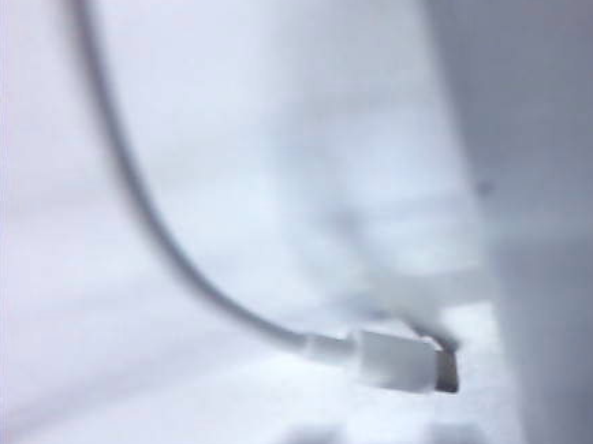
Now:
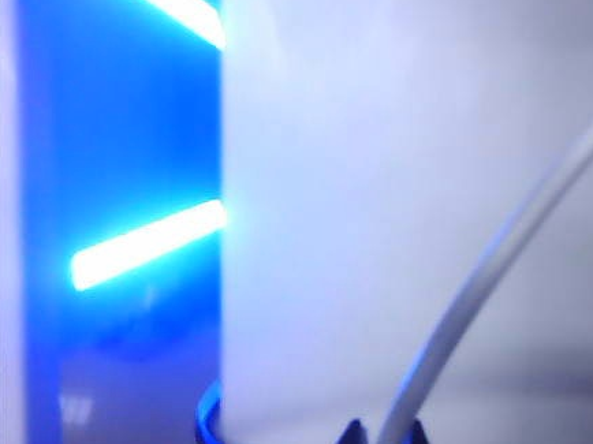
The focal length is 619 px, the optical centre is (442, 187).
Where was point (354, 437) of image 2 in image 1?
on the gripper
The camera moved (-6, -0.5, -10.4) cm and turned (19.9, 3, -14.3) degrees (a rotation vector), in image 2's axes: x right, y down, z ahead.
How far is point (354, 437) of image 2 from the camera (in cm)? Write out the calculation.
Match in image 1: it moves with the camera, so can't triangulate
Depth by eye: about 9.1 cm
